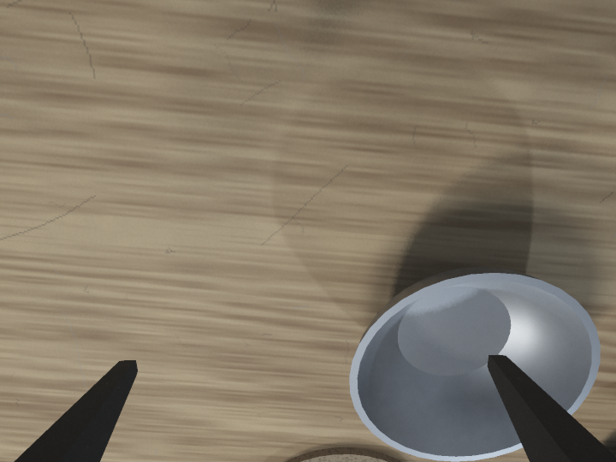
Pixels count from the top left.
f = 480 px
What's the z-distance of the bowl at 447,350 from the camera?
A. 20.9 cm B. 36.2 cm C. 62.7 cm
A.
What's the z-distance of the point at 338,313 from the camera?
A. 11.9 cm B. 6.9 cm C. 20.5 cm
C.
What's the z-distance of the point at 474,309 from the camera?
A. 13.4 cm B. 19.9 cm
B.
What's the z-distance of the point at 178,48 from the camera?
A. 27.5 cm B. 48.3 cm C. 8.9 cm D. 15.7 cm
D.
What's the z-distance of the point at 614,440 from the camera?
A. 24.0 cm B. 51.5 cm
A.
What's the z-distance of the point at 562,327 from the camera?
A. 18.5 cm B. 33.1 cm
A.
